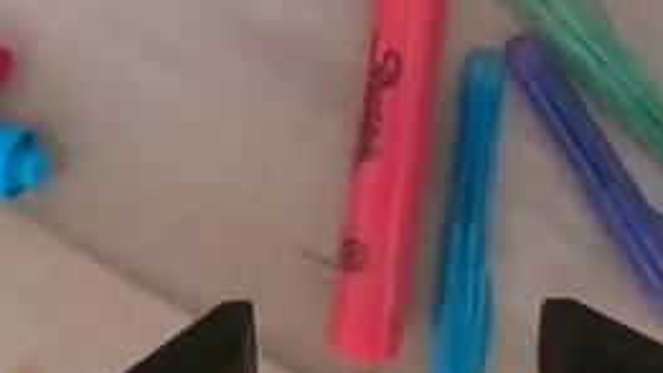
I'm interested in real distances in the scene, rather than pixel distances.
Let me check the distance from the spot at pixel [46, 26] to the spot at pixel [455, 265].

11.8 cm or so.

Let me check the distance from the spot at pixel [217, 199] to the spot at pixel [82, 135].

3.8 cm or so.

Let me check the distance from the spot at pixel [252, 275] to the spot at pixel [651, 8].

11.7 cm or so.

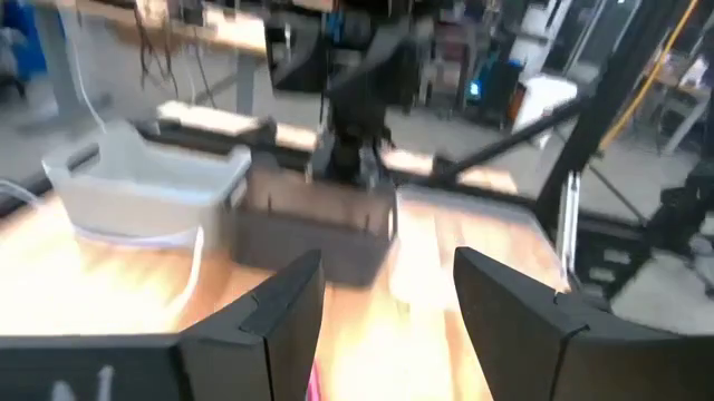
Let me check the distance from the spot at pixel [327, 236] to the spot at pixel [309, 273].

29.8 cm or so.

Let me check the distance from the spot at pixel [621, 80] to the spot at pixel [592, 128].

7.3 cm or so.

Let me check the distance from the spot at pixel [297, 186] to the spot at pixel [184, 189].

16.9 cm or so.

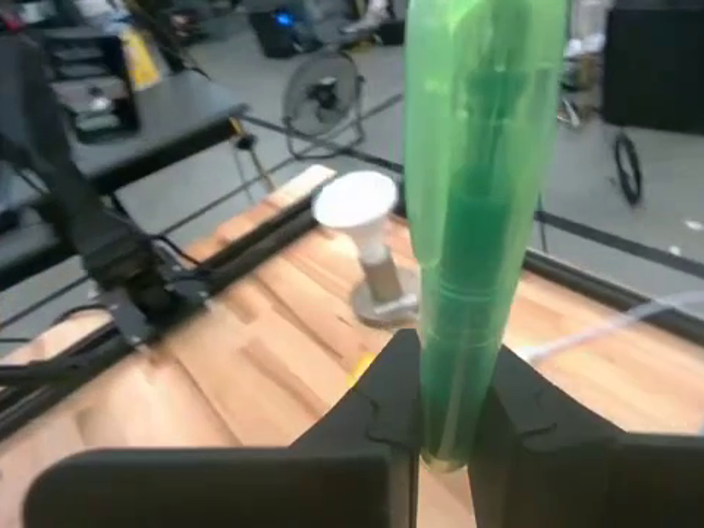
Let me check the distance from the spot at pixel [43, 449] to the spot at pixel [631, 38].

252.1 cm or so.

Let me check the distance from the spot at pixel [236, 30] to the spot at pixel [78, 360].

633.1 cm or so.

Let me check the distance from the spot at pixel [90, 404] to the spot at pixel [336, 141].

272.6 cm or so.

